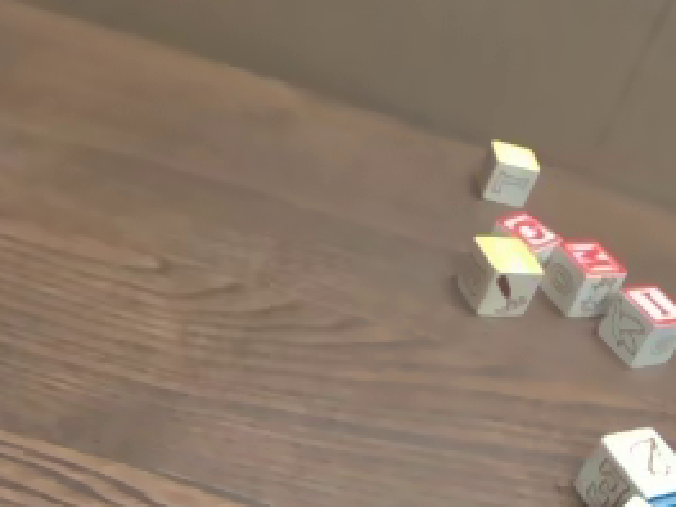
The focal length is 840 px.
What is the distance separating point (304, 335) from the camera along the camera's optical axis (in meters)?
0.385

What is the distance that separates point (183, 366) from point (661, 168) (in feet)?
1.389

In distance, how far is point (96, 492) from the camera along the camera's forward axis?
0.948ft

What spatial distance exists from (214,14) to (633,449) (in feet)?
1.406

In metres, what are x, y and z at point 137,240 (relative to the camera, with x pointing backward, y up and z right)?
(-0.408, 0.007, -0.097)

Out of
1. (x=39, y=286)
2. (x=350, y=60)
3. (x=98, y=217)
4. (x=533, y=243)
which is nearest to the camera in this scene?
(x=39, y=286)

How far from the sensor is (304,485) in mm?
316

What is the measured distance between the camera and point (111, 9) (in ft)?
2.037

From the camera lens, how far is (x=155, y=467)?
304 mm

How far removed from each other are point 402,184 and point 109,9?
0.270 meters

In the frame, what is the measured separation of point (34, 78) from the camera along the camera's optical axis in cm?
51.2

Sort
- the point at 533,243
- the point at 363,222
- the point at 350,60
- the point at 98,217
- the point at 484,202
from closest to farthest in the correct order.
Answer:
1. the point at 98,217
2. the point at 533,243
3. the point at 363,222
4. the point at 484,202
5. the point at 350,60

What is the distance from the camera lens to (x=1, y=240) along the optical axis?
0.381m

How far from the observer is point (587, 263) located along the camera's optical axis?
1.467ft

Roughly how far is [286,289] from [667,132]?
34.6 cm

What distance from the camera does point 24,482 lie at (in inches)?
11.19

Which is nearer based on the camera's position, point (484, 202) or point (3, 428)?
point (3, 428)

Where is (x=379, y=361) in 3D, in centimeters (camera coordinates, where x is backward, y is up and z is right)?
(-38.4, -4.9, 1.9)

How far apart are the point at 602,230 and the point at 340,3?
24.2 cm

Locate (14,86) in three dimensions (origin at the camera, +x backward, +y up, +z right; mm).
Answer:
(-499, 101, -194)

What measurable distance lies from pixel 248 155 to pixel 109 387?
0.692 feet

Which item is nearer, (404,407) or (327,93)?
(404,407)

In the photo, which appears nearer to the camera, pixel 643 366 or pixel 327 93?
pixel 643 366
